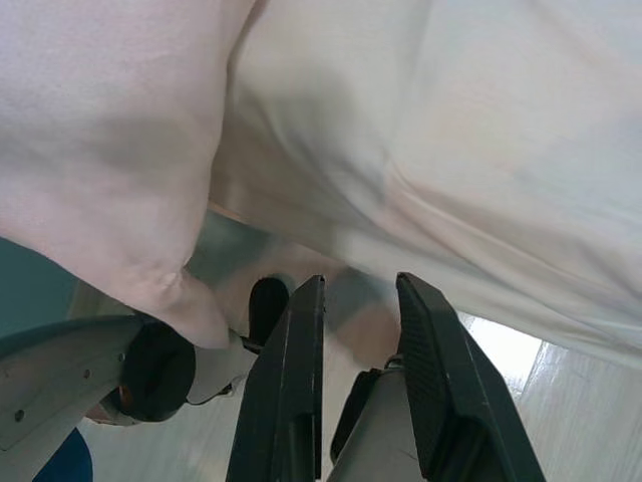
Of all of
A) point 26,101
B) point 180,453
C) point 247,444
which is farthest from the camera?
point 180,453

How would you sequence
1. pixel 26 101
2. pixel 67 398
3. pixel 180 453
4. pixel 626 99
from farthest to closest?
pixel 180 453, pixel 67 398, pixel 626 99, pixel 26 101

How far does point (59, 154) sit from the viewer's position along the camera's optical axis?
0.11 metres

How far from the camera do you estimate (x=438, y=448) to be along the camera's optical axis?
71mm

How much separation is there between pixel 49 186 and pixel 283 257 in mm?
566

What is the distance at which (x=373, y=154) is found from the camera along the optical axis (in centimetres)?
17.1

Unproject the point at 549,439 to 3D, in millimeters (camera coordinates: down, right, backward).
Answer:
(306, 337, -597)

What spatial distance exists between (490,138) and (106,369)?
299 mm

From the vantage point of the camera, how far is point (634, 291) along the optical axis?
0.17 m

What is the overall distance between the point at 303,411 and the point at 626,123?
0.16 metres

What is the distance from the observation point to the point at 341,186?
194 mm

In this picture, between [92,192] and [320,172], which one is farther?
[320,172]

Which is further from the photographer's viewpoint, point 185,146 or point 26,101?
point 185,146

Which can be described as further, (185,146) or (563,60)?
(563,60)

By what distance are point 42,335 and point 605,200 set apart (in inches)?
12.78

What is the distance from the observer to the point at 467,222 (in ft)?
0.57

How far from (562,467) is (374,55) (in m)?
0.68

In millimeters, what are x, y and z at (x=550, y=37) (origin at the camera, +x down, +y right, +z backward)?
(-78, 91, -161)

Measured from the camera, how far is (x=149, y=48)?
0.376 feet

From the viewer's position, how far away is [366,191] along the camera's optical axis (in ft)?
0.61

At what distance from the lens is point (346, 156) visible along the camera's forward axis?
0.18m

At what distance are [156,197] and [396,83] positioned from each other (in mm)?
108

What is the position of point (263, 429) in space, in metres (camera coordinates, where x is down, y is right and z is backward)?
(0.032, -0.010, -0.065)
